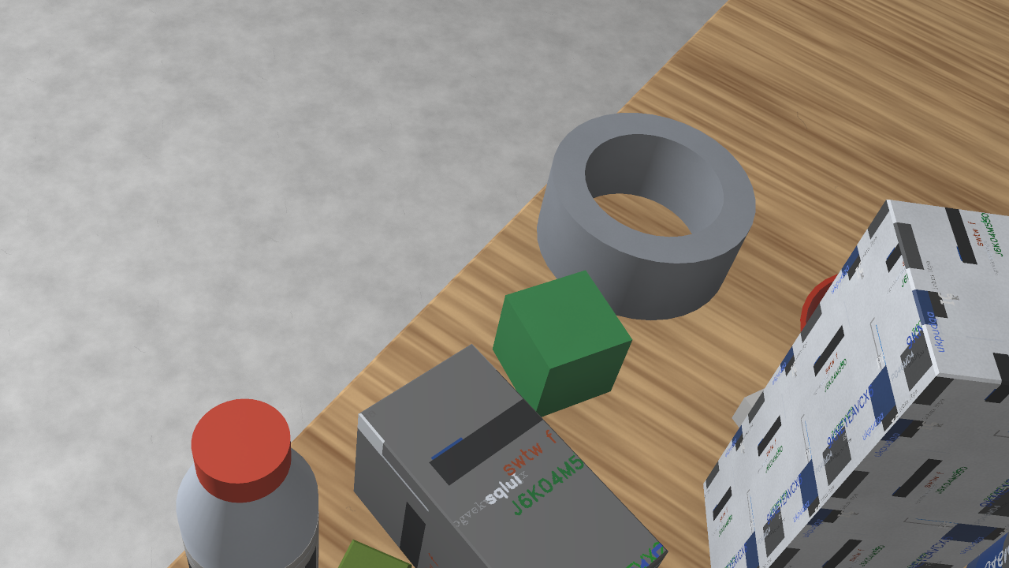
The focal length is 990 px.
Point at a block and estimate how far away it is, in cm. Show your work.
Pixel: (560, 342)
Edges: (540, 284), (583, 400)
Apparent span = √((583 - 540)² + (400 - 284)²) = 124 px
Actual span ≈ 6.2 cm
Distance from the camera = focal length · actual span / apparent span = 990 · 6.2 / 124 = 49.5 cm
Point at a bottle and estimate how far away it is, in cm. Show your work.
Pixel: (247, 492)
Edges: (181, 483), (316, 483)
Apparent span = 316 - 181 = 135 px
Actual span ≈ 4.4 cm
Distance from the camera = focal length · actual span / apparent span = 990 · 4.4 / 135 = 32.3 cm
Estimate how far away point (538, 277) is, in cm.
53.9
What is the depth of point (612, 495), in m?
0.385
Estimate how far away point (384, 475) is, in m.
0.402
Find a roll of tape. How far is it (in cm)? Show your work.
Pixel: (660, 177)
Edges: (551, 169), (733, 260)
Apparent span = √((733 - 551)² + (260 - 169)²) = 203 px
Actual span ≈ 10.6 cm
Distance from the camera = focal length · actual span / apparent span = 990 · 10.6 / 203 = 51.7 cm
